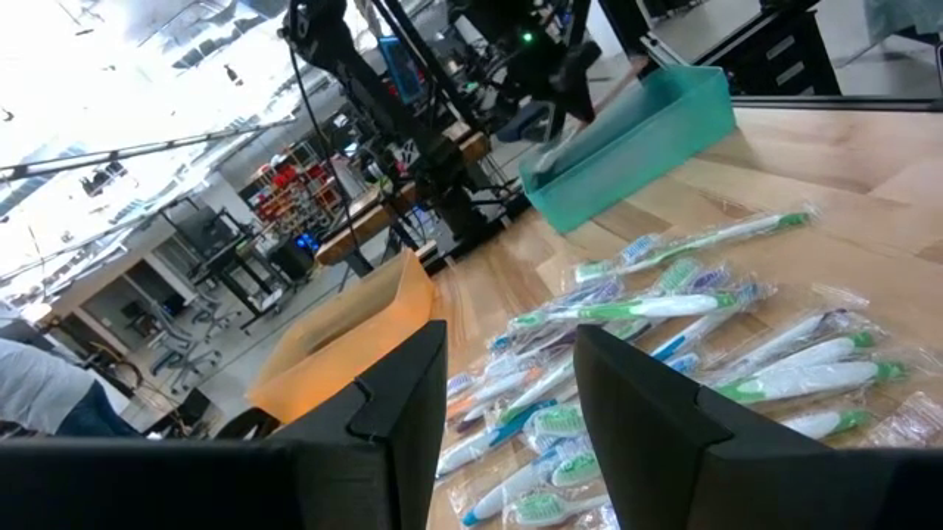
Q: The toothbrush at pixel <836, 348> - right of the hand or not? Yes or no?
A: yes
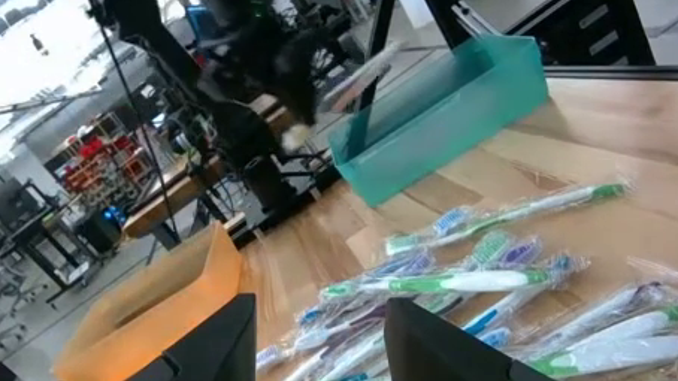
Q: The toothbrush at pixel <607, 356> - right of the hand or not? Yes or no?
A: yes
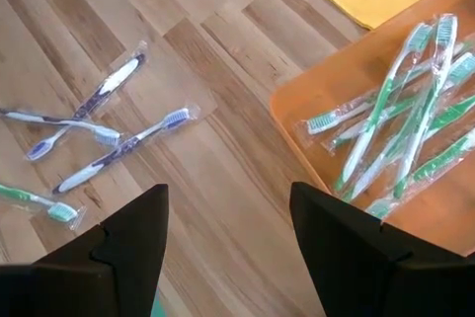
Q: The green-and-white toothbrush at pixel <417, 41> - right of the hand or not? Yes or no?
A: yes
